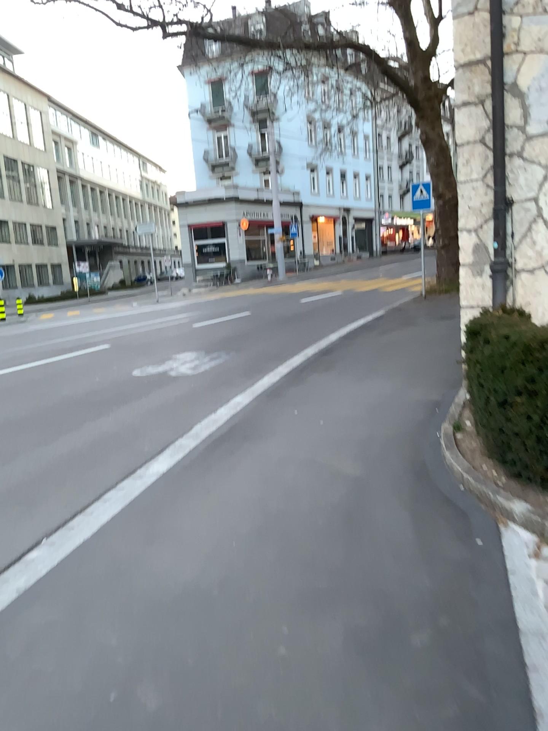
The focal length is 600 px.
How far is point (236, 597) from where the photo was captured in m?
2.82

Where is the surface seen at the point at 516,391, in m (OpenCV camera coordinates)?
(1.33, 0.18, 3.30)

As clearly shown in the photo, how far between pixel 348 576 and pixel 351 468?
4.78 feet

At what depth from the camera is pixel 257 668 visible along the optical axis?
2.30 m

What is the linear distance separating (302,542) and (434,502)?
2.77ft

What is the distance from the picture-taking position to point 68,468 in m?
4.95

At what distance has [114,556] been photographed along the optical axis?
11.2 feet

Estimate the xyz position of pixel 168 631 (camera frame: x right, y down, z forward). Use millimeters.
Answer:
(-451, 1183, 2615)

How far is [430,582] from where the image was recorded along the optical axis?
2.72m

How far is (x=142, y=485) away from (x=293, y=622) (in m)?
2.28

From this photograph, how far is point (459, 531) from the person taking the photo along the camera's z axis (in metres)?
3.17

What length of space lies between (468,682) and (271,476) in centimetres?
236

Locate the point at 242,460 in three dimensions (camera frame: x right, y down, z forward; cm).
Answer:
(-24, 81, 478)

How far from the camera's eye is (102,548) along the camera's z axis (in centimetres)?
353

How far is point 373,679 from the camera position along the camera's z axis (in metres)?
2.16

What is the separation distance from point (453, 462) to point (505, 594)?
1389 millimetres

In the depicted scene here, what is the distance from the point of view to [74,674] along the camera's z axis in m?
2.41
